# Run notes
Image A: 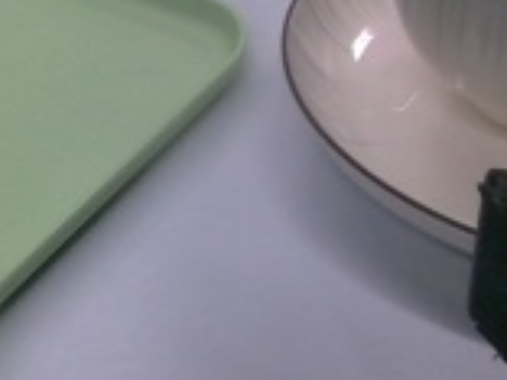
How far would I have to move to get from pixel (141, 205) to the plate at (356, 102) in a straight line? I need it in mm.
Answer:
83 mm
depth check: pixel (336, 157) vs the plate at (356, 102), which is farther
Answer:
the plate at (356, 102)
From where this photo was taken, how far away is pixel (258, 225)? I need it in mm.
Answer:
222 mm
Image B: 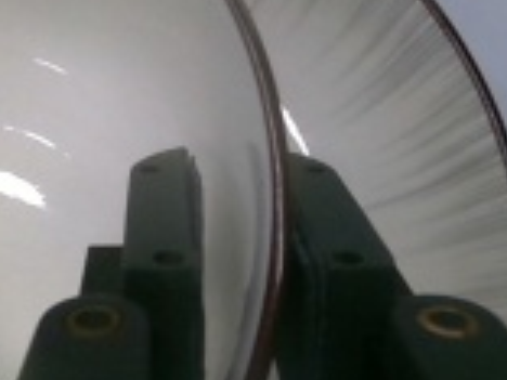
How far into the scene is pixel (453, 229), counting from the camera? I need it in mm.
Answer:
133 mm
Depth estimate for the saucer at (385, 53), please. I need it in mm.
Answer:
141 mm
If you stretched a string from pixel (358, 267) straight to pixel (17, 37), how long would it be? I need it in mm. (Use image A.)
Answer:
176 mm
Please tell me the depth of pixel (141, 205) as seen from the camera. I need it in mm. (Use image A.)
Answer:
228 mm
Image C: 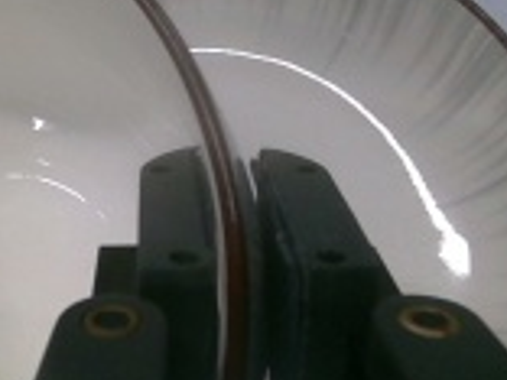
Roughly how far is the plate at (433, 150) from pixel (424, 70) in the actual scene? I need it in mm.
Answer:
19 mm
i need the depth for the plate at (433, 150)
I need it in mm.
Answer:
169 mm
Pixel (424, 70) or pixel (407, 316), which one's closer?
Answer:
pixel (407, 316)
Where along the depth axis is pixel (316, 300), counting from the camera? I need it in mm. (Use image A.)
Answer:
203 mm
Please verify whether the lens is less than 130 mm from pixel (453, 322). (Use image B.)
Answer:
yes
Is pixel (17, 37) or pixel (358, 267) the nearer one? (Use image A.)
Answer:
pixel (358, 267)
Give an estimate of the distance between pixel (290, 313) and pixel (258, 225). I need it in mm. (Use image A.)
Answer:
33 mm
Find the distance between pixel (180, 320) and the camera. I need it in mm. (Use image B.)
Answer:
72 mm
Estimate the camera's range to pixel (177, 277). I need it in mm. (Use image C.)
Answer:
73 mm
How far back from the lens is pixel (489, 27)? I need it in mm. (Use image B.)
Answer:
168 mm
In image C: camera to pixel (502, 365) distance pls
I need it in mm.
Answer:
66 mm
